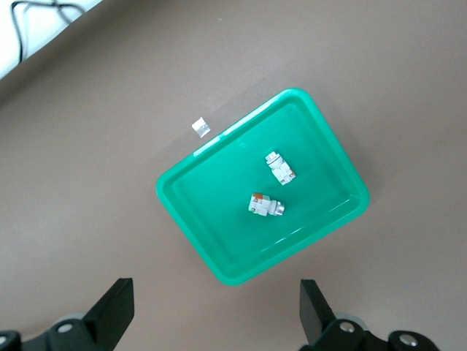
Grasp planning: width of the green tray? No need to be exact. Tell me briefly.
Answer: The true width of the green tray is 33 cm.
